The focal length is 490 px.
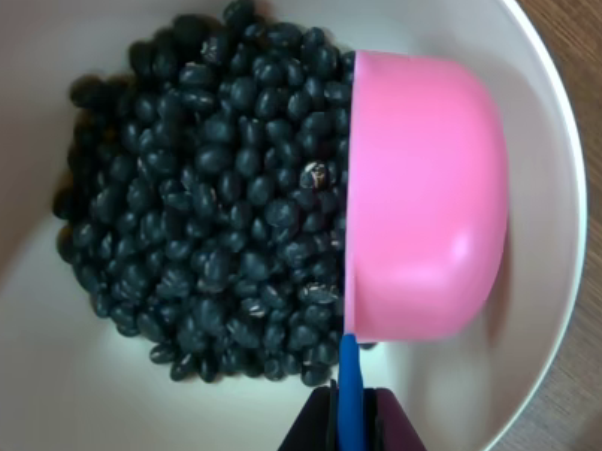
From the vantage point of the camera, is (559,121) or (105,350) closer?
(559,121)

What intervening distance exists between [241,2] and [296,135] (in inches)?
1.75

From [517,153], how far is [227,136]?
0.296 feet

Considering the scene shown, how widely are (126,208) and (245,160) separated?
0.135ft

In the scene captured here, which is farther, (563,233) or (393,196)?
(563,233)

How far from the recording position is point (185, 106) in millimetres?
159

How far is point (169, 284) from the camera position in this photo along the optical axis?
16.3 cm

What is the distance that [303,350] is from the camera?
175 millimetres

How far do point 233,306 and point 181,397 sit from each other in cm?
3.7

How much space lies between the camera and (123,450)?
5.74 inches

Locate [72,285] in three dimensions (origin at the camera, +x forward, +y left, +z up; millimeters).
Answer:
(166, 74, -20)

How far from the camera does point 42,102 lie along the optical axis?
5.83 inches

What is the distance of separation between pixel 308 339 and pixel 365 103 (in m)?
0.093

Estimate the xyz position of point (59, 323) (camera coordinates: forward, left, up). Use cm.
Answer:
(15.8, 7.4, -3.0)

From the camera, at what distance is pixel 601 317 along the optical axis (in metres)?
0.233

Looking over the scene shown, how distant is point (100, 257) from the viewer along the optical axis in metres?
0.166

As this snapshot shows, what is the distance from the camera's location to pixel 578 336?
0.233 m

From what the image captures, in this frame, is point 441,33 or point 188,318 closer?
point 441,33

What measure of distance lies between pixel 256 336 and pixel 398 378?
53 millimetres

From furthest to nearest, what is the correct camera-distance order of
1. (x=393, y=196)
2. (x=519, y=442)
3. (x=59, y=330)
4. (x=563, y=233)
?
(x=519, y=442), (x=59, y=330), (x=563, y=233), (x=393, y=196)

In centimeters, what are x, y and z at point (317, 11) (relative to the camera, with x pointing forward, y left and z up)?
(15.7, -0.6, 6.9)

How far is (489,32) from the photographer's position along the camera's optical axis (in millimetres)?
122

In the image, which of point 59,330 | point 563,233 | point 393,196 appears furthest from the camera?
point 59,330
